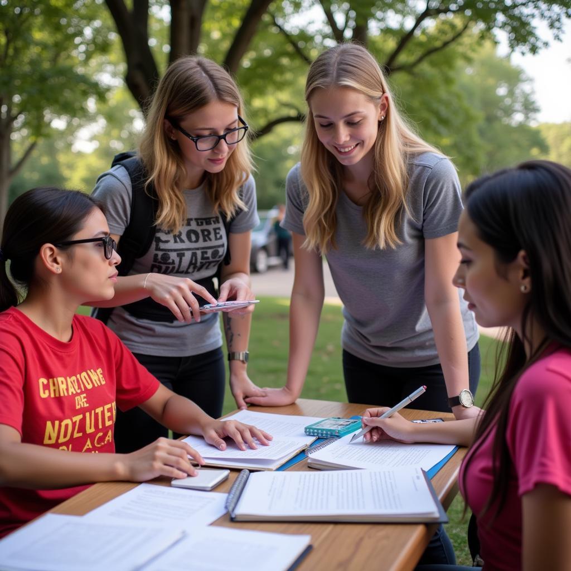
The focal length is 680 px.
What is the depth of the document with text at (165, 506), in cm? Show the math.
Edges: (106, 502), (223, 515)
True size ≈ 29.5 cm
Apparent size = √((223 − 106)² + (515 − 502)²) = 118 px
Distance = focal length × true size ÷ apparent size = 680 × 29.5 ÷ 118 = 170.0 cm
